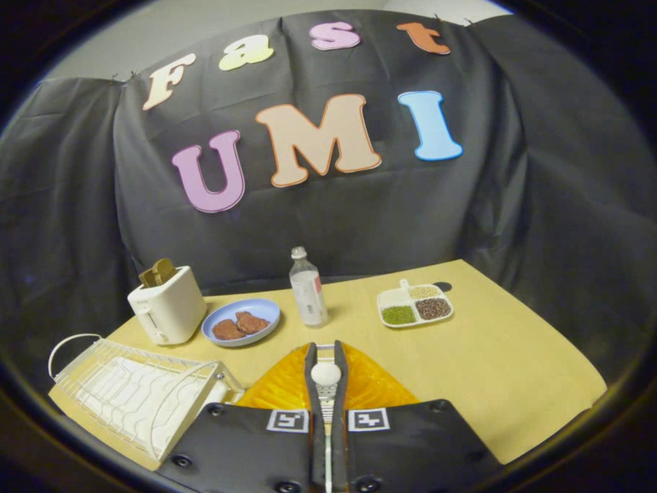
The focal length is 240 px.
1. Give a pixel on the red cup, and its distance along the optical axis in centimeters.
I don't see a red cup.
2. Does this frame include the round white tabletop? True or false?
false
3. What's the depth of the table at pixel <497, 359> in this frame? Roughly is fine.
28cm
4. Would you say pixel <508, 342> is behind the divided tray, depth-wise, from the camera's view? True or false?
false
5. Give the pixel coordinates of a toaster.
<168, 308>
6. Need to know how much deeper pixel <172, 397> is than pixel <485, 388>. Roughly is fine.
5cm
